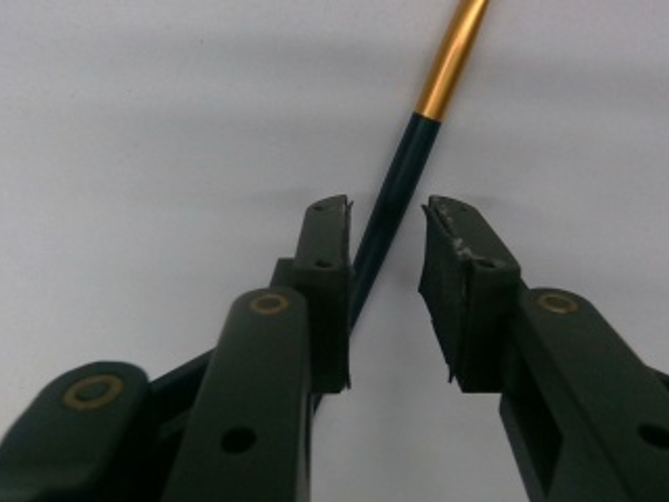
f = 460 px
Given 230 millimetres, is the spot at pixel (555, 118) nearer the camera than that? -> Yes
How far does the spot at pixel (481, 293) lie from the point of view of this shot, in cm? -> It's 7.6 centimetres away.
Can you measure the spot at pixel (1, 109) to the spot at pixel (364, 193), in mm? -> About 97 millimetres, straight-line.
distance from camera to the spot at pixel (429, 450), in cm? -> About 14.9 centimetres from the camera.
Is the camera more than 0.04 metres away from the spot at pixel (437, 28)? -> Yes
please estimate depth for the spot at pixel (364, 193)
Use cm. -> About 11.8 centimetres.
